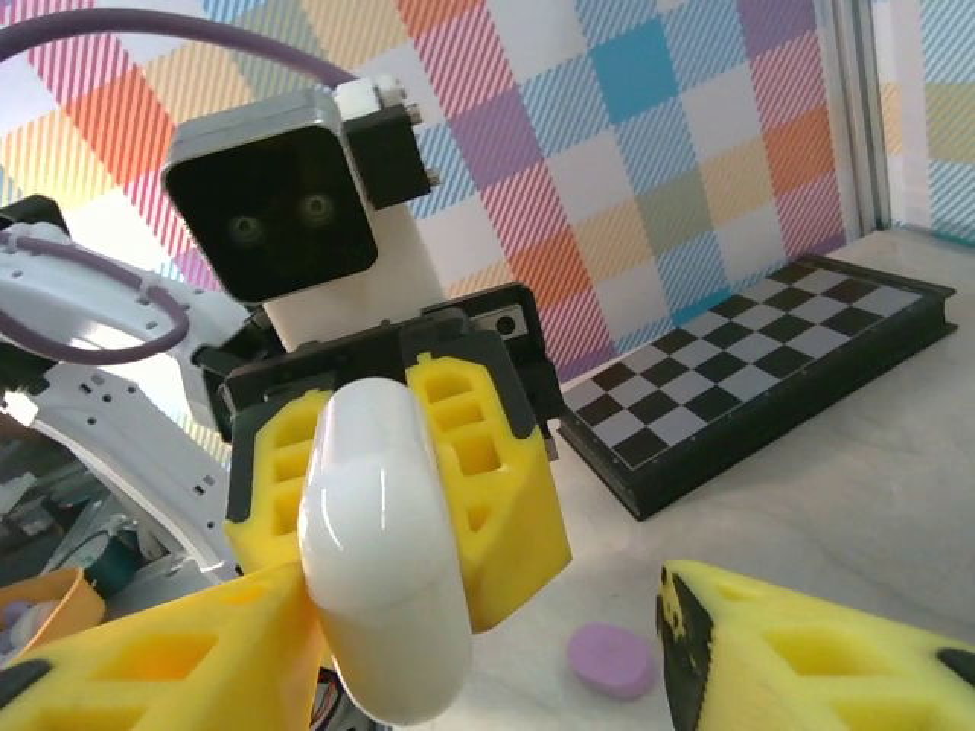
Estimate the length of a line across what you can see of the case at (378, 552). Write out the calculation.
True size ≈ 2.2 cm
Edges: (302, 569), (454, 537)
Apparent size = √((454 − 302)² + (569 − 537)²) = 155 px
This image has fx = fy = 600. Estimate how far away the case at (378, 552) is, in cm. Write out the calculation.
Distance from the camera = focal length × true size ÷ apparent size = 600 × 2.2 ÷ 155 = 8.5 cm
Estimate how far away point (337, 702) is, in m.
0.488
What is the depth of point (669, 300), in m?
0.808
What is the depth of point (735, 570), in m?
0.449
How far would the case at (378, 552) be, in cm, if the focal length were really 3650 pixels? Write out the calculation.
Distance from the camera = focal length × true size ÷ apparent size = 3650 × 2.2 ÷ 155 = 51.8 cm
